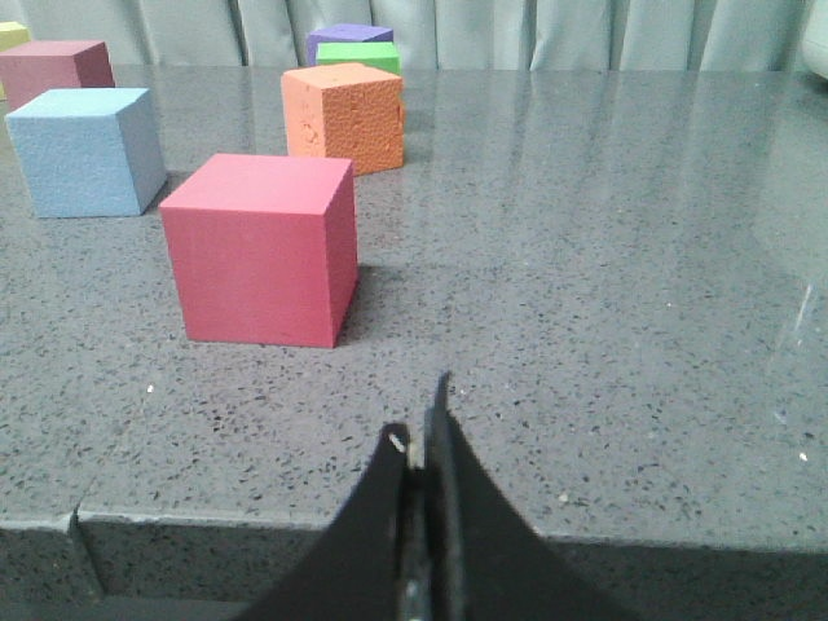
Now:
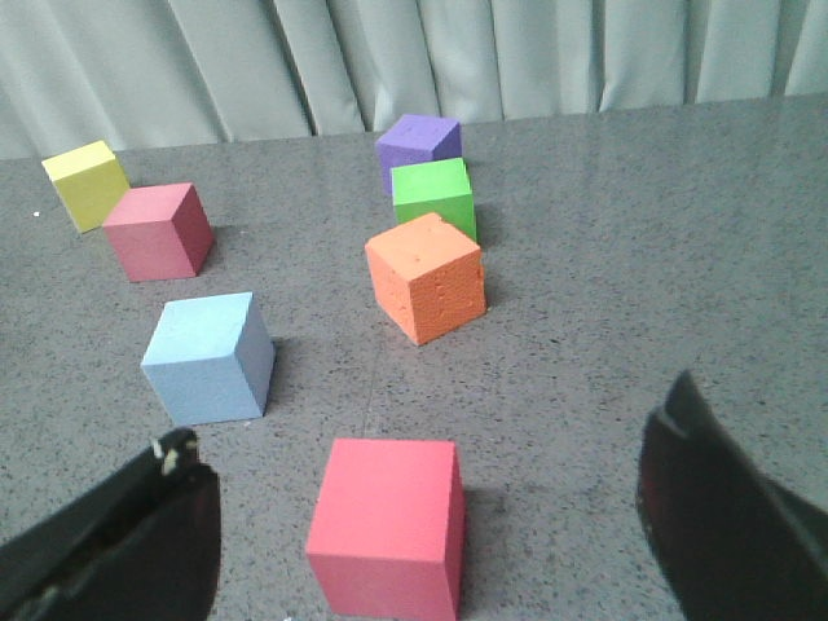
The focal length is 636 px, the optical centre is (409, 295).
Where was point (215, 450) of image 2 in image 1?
[78, 234]
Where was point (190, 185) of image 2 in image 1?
[102, 41]
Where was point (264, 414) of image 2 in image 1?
[143, 213]
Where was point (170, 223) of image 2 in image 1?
[71, 60]
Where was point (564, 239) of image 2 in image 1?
[488, 131]
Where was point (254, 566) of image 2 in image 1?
[99, 307]
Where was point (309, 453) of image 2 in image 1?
hidden
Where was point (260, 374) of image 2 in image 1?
[146, 175]
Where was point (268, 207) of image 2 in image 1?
[186, 99]
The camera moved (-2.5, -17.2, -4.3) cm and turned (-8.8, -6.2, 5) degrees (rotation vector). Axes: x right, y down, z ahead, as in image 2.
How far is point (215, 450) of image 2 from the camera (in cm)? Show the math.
Match in image 1: (78, 234)
Lens distortion: small
With the camera's turn undone = (78, 234) rotated by (8.8, 6.2, -5) degrees = (147, 165)
Parallax in y = 165 - 450 = -285 px
Pixels from centre = 165 - 295 = -130 px
Depth = (focal length · move down - pixels from centre · move ahead) / parallax = (636 · (-17.2) - (-130) · (-4.3)) / (-285) = (-10939.2 - 559) / (-285) = -11498.2 / (-285) = 40.3 cm
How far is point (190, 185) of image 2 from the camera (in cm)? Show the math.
Match in image 1: (102, 41)
Lens distortion: small
With the camera's turn undone = (102, 41) rotated by (8.8, 6.2, -5) degrees = (139, -38)
Parallax in y = -38 - 185 = -223 px
Pixels from centre = -38 - 295 = -333 px
Depth = (focal length · move down - pixels from centre · move ahead) / parallax = (636 · (-17.2) - (-333) · (-4.3)) / (-223) = (-10939.2 - 1431.9) / (-223) = -12371.1 / (-223) = 55.5 cm
